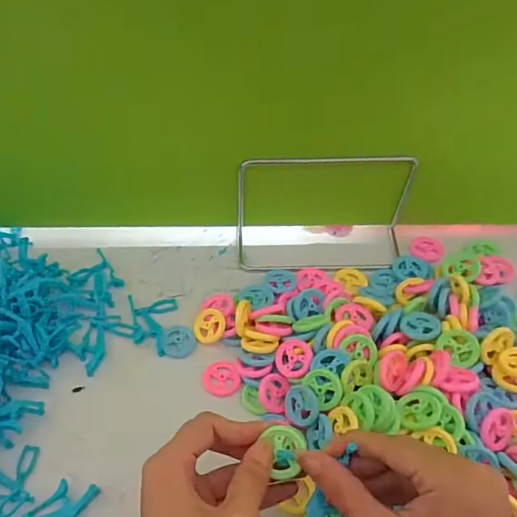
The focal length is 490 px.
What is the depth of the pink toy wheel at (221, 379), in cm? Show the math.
Endpoints: (202, 379), (241, 379)
True size ≈ 3.1 cm
Size in the image = 241 − 202 = 39 px
Distance = focal length × true size ÷ size in the image = 490 × 3.1 ÷ 39 = 38.9 cm
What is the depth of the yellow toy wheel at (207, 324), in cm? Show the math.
Endpoints: (209, 308), (209, 344)
True size ≈ 3.0 cm
Size in the image = 344 − 308 = 36 px
Distance = focal length × true size ÷ size in the image = 490 × 3.0 ÷ 36 = 40.8 cm
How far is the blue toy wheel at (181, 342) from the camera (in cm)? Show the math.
Endpoints: (162, 342), (196, 342)
True size ≈ 2.8 cm
Size in the image = 196 − 162 = 34 px
Distance = focal length × true size ÷ size in the image = 490 × 2.8 ÷ 34 = 40.4 cm
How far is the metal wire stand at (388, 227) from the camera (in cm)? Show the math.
Endpoints: (237, 190), (411, 188)
True size ≈ 15.3 cm
Size in the image = √((411 − 237)² + (190 − 188)²) = 174 px
Distance = focal length × true size ÷ size in the image = 490 × 15.3 ÷ 174 = 43.1 cm
